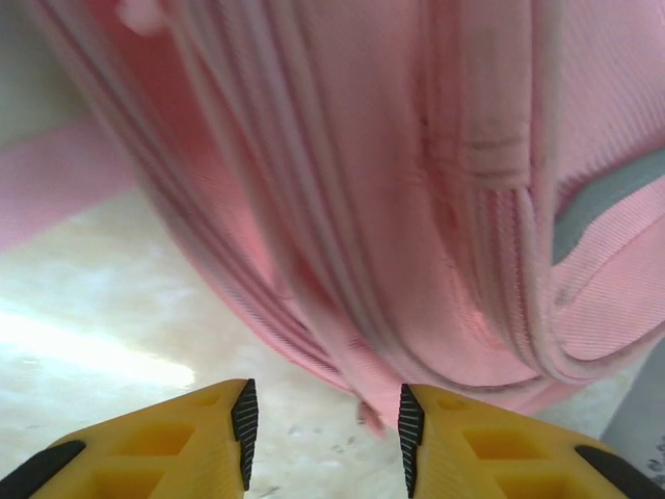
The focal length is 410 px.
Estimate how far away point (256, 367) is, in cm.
19.1
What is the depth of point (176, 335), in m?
0.165
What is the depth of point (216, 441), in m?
0.066
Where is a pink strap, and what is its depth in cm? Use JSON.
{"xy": [62, 177], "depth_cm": 12.8}
